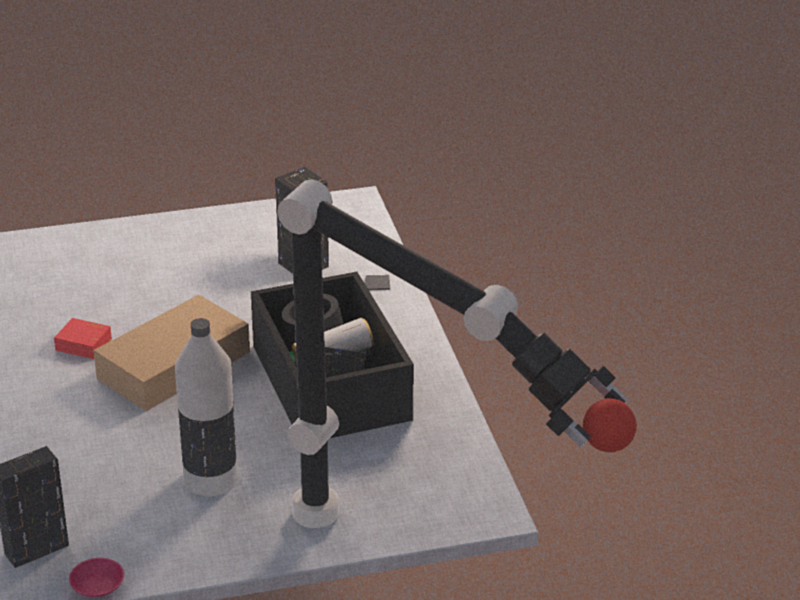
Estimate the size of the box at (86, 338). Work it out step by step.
Actual size ≈ 8.5 cm
Edges: (59, 332), (105, 343)
Size in the image = √((105 − 59)² + (343 − 332)²) = 47 px
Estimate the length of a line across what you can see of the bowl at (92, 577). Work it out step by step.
Actual size ≈ 8.2 cm
Edges: (69, 577), (123, 577)
Size in the image = 123 − 69 = 54 px
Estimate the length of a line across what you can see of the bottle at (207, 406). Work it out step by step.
Actual size ≈ 8.6 cm
Edges: (178, 408), (233, 405)
Size in the image = √((233 − 178)² + (408 − 405)²) = 55 px
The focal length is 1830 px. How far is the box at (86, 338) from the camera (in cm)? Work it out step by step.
Distance from the camera = focal length × actual size / size in the image = 1830 × 8.5 / 47 = 331.0 cm
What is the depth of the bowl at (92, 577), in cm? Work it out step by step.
Distance from the camera = focal length × actual size / size in the image = 1830 × 8.2 / 54 = 277.9 cm
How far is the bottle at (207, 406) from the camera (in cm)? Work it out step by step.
Distance from the camera = focal length × actual size / size in the image = 1830 × 8.6 / 55 = 286.1 cm
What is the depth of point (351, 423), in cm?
308.7
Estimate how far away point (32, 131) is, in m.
5.591
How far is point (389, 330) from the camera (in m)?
3.143
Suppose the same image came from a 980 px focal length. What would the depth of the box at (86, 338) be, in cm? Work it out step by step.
Distance from the camera = focal length × actual size / size in the image = 980 × 8.5 / 47 = 177.2 cm
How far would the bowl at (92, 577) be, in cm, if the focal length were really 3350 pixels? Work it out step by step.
Distance from the camera = focal length × actual size / size in the image = 3350 × 8.2 / 54 = 508.7 cm
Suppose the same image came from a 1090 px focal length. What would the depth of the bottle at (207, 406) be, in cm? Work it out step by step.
Distance from the camera = focal length × actual size / size in the image = 1090 × 8.6 / 55 = 170.4 cm
